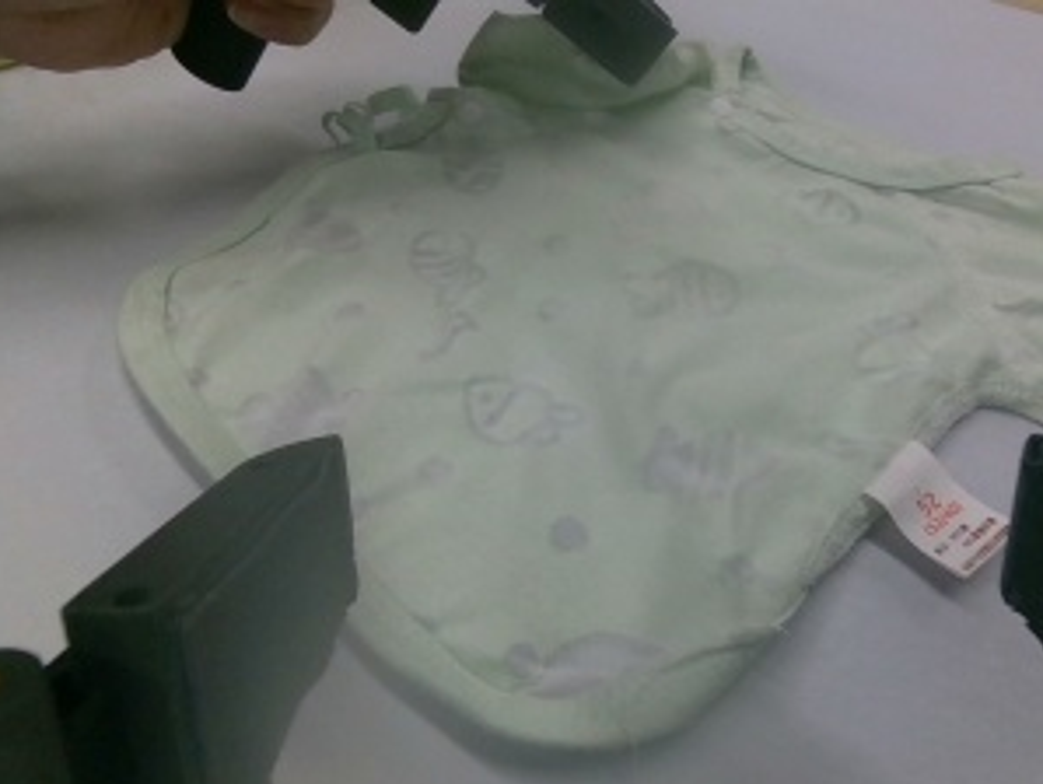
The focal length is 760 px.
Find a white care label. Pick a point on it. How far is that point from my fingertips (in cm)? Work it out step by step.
Where the fingertips would meet: at (671, 463), depth: about 11.2 cm
White care label: at (939, 509), depth: about 16.1 cm
Forward = object depth - fingertip depth = 16.1 - 11.2 = 4.9 cm
Right of the fingertips: about 6.1 cm
Down from the fingertips: about 1.3 cm
Straight-line distance = sqrt(forward^2 + right^2 + down^2) = sqrt(4.9^2 + 6.1^2 + 1.3^2) = 7.9 cm
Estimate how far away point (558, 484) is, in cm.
16.8
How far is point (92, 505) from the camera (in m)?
0.165
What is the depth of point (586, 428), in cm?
17.8
